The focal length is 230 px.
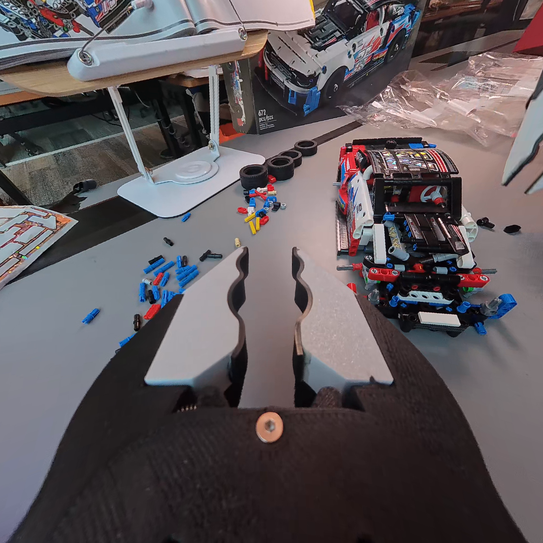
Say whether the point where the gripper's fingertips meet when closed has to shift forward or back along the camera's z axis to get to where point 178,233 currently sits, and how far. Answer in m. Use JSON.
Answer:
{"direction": "forward", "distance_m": 0.142}

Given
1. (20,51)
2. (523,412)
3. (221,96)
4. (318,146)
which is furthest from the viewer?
(221,96)

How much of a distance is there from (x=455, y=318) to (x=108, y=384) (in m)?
0.196

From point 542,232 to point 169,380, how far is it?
37.0 centimetres

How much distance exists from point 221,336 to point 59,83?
12.15 inches

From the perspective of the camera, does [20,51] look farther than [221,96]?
No

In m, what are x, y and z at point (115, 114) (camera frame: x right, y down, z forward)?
(-2.248, -2.260, 3.289)

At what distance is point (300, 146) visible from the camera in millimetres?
413

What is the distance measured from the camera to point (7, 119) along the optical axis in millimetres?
1024

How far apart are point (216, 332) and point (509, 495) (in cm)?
17.7

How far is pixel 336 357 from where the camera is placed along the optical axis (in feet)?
0.228

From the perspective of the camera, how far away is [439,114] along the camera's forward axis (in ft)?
1.367

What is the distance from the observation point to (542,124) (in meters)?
0.182

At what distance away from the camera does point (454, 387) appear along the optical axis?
154 millimetres

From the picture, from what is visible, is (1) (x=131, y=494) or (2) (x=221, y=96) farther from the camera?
(2) (x=221, y=96)

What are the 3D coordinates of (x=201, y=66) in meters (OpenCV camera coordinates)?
(-0.090, -0.264, 0.293)

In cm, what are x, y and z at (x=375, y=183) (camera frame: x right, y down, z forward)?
(9.7, -8.2, 21.3)

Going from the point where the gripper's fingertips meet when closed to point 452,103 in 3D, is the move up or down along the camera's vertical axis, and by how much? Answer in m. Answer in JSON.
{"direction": "up", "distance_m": 0.274}

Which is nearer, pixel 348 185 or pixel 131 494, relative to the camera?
pixel 131 494

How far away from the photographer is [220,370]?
6.7 cm

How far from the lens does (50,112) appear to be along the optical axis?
110.1cm

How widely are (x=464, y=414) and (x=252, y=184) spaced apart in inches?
13.14

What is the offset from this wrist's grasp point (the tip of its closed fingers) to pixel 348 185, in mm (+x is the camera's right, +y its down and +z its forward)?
(93, -90, 122)

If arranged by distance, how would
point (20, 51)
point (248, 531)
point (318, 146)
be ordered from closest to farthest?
1. point (248, 531)
2. point (20, 51)
3. point (318, 146)

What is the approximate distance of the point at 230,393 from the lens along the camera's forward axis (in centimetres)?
16.2

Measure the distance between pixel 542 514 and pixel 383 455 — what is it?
156mm

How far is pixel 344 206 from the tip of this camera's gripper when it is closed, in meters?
0.160
